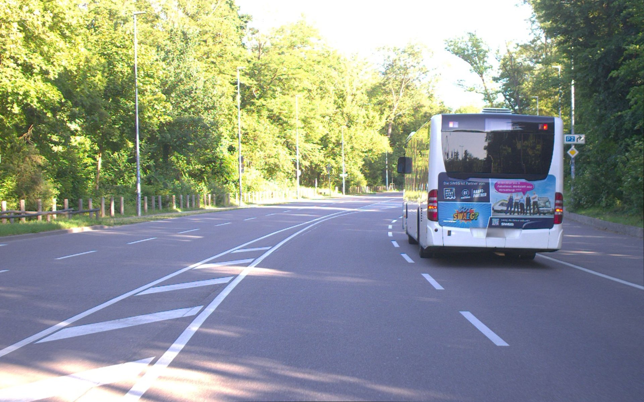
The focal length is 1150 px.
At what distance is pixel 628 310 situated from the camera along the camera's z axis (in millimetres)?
15030

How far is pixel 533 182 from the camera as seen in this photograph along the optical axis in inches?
813

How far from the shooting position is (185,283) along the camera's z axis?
18445mm

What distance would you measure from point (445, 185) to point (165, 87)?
131ft

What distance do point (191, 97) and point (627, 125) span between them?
32.9 meters

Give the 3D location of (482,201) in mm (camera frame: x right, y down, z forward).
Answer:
(2907, 85, 20604)

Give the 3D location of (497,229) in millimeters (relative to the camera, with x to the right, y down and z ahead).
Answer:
(3183, 576, 20611)

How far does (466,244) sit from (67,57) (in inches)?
896

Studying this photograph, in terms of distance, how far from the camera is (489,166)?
20633 mm

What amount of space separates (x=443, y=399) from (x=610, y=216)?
41.6m

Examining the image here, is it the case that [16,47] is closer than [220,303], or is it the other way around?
[220,303]

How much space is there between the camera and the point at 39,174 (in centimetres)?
4509

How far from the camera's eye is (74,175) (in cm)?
5208

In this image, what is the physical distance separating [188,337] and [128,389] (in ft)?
10.2

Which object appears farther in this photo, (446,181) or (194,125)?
(194,125)

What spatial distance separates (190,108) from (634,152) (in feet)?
109

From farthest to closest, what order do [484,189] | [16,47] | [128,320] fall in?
[16,47]
[484,189]
[128,320]

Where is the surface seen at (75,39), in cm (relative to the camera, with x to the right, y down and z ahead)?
(-850, -545, 3996)

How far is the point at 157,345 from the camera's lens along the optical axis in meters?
11.3

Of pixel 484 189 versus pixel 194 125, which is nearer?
pixel 484 189

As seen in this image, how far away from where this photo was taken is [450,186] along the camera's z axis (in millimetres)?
20617

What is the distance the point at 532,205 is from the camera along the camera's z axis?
812 inches

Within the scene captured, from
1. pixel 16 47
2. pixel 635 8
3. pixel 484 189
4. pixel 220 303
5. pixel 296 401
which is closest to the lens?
pixel 296 401
